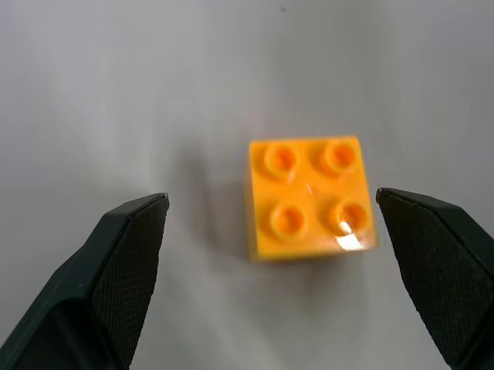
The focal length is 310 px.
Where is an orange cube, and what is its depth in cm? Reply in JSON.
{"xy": [309, 196], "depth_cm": 9.0}
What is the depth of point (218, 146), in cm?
12.0
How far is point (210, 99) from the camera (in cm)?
12.4
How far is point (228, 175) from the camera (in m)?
0.117
